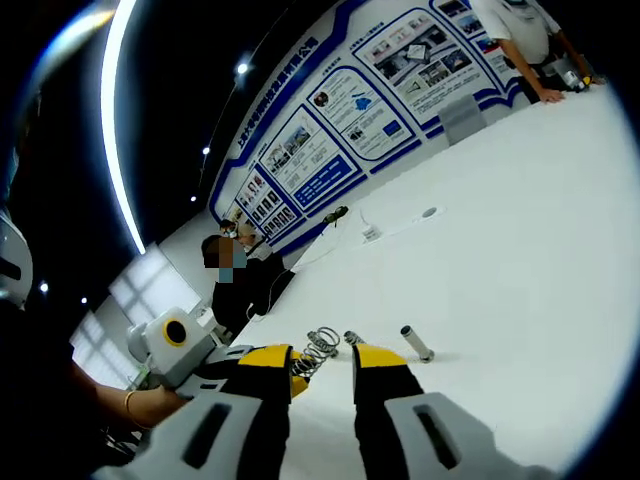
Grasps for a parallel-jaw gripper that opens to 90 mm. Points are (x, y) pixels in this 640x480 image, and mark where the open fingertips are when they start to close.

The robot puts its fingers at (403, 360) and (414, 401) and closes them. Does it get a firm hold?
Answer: No

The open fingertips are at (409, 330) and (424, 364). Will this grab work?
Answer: Yes

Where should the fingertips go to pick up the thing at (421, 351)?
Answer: [[415, 326], [420, 367]]

